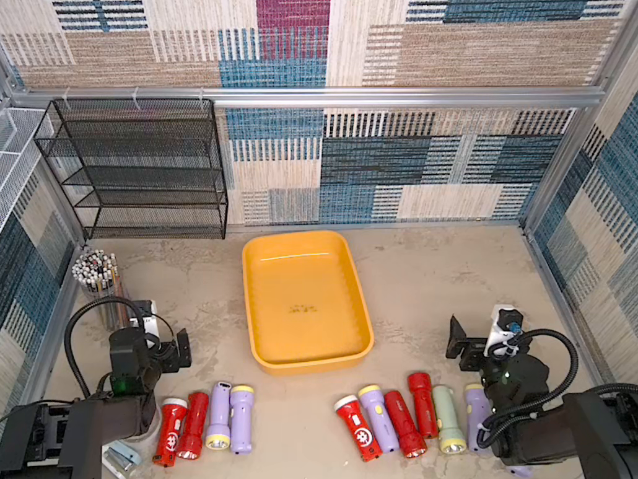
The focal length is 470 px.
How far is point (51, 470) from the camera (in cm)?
46.8
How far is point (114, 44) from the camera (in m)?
0.88
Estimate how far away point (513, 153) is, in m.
1.11
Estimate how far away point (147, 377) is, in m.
0.78
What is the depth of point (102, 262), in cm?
91.4
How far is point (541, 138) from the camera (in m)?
1.07
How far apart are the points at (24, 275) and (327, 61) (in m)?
0.78
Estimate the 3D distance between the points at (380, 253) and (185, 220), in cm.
51.4
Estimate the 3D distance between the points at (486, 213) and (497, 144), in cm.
22.1
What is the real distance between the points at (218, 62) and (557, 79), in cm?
69.1
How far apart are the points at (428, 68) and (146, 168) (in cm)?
66.4
